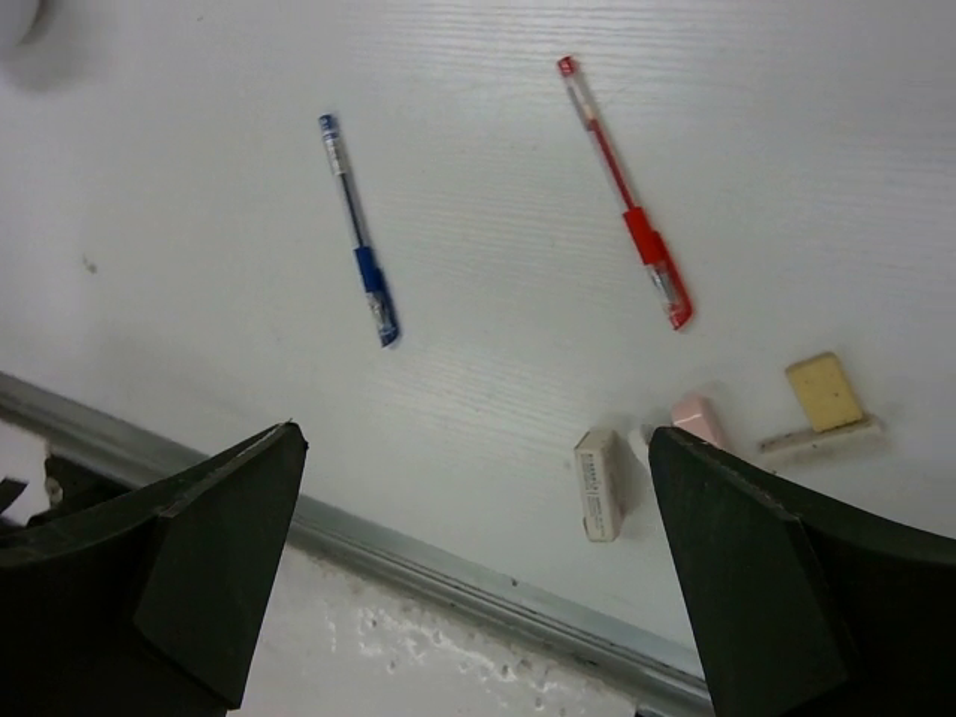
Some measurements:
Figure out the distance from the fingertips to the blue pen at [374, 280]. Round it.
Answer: 24 cm
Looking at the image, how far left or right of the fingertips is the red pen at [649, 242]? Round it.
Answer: 9 cm right
